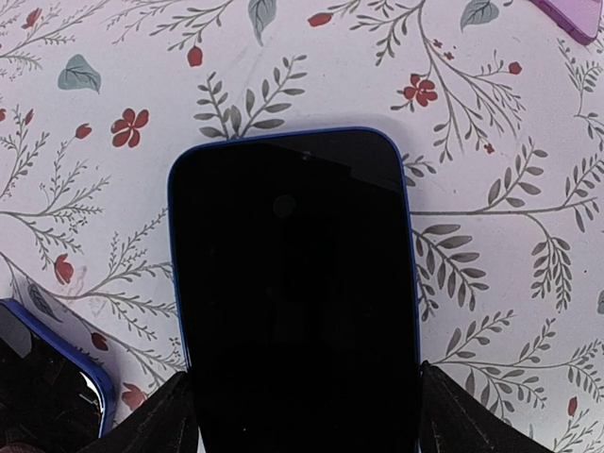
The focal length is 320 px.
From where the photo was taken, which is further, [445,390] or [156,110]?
[156,110]

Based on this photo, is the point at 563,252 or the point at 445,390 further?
the point at 563,252

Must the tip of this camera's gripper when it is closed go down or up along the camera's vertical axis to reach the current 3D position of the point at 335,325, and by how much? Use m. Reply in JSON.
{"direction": "up", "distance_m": 0.024}

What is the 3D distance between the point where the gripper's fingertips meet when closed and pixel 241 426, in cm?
2.4

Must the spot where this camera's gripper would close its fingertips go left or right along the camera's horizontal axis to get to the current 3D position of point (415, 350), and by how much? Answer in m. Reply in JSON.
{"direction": "right", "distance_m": 0.032}

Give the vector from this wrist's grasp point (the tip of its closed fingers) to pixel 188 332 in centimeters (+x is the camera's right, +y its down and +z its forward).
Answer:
(-3.5, -2.0, -0.6)

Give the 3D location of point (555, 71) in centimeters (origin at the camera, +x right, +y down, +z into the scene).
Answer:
(11.7, -7.1, 10.5)

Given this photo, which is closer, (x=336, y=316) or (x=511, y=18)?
(x=336, y=316)

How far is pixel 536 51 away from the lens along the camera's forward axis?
0.106 meters

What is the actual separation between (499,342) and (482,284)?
2.3 cm

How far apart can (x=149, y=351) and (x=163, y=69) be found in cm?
10.4

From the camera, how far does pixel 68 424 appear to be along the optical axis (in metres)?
0.084

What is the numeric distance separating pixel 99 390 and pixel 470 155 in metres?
0.155

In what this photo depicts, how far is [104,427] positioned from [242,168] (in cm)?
10.6

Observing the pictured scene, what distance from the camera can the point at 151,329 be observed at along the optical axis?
9.7cm

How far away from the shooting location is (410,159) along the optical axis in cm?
10.1

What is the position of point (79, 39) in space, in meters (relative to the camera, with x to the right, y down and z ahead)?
(-0.106, -0.088, 0.110)

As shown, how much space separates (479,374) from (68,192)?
0.551 feet

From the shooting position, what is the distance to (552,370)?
0.093 meters

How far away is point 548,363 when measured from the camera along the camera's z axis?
93 millimetres

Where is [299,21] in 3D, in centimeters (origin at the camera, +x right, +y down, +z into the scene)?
(-0.1, -7.8, 10.7)

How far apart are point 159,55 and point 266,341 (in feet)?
0.368

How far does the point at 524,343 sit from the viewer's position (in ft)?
0.310

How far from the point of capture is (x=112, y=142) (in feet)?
0.340

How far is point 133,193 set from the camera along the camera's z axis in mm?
102
